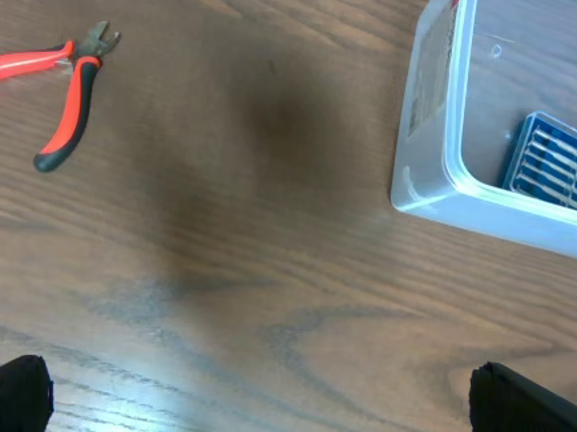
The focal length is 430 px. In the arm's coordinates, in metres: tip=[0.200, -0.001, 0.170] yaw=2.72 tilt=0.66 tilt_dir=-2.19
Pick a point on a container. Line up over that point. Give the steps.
Container: pixel (565, 55)
Spot straight below the gripper: (216, 337)
Offset right in the picture ≈ 0.275 m
Offset up in the picture ≈ 0.223 m
Picture right, in the arm's axes = (cos(yaw), sin(yaw)) = (cos(2.72), sin(2.72)) = (-0.912, 0.409)
Picture up, in the arm's axes = (-sin(yaw), cos(yaw)) = (-0.409, -0.912)
Move = offset right × picture right + offset up × picture up = 0.275 × (-0.912, 0.409) + 0.223 × (-0.409, -0.912) = (-0.342, -0.091) m
Target = tip + move = (0.200, -0.001) + (-0.342, -0.091) = (-0.142, -0.092) m
Length of the move = √((-0.342)² + (-0.091)²) = 0.354 m
Lined up before moving (within 0.02 m)? 0.354 ≥ 0.02, so no
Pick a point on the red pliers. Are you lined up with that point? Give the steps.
Red pliers: pixel (7, 65)
Spot straight below the gripper: (216, 337)
Offset right in the picture ≈ -0.139 m
Offset up in the picture ≈ 0.168 m
Picture right, in the arm's axes = (cos(yaw), sin(yaw)) = (cos(2.72), sin(2.72)) = (-0.912, 0.409)
Picture up, in the arm's axes = (-sin(yaw), cos(yaw)) = (-0.409, -0.912)
Move = offset right × picture right + offset up × picture up = -0.139 × (-0.912, 0.409) + 0.168 × (-0.409, -0.912) = (0.058, -0.210) m
Target = tip + move = (0.200, -0.001) + (0.058, -0.210) = (0.258, -0.211) m
Length of the move = √(0.058² + (-0.210)²) = 0.218 m
Lined up (within 0.02 m)? 0.218 ≥ 0.02, so no
